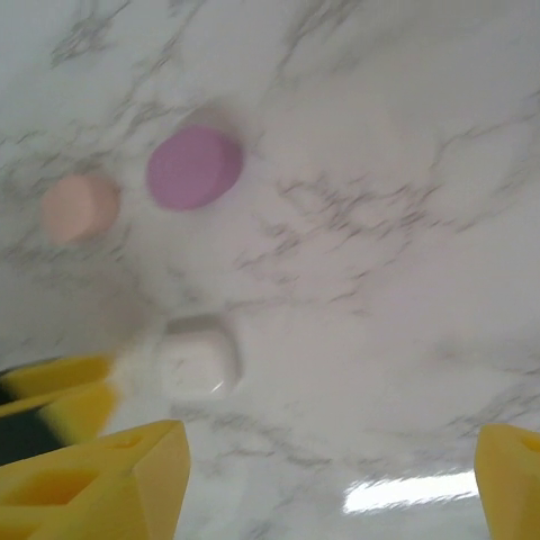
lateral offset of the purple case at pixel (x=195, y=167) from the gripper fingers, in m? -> For the purple case at pixel (x=195, y=167): 0.08 meters to the left.
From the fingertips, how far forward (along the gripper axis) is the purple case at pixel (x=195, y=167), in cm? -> 18 centimeters more.
